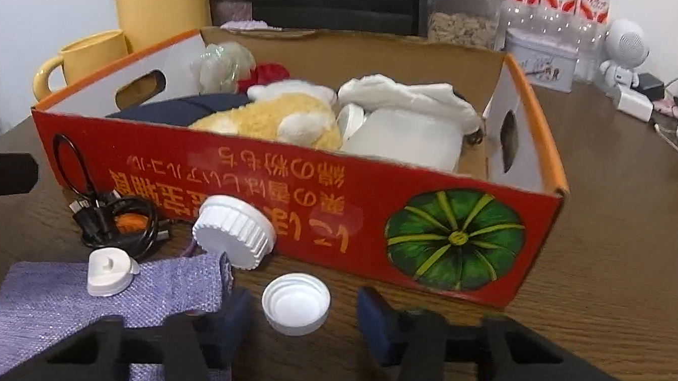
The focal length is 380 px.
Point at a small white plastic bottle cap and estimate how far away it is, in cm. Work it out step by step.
Location: (295, 303)
Endpoints: (261, 304), (329, 304)
Apparent size = 329 - 261 = 68 px
Actual size ≈ 3.0 cm
Distance = focal length · actual size / apparent size = 380 · 3.0 / 68 = 16.8 cm
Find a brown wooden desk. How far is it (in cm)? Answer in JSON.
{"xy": [608, 270], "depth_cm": 17.3}
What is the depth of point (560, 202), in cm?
11.8
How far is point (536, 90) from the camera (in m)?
0.413
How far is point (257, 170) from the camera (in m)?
0.162
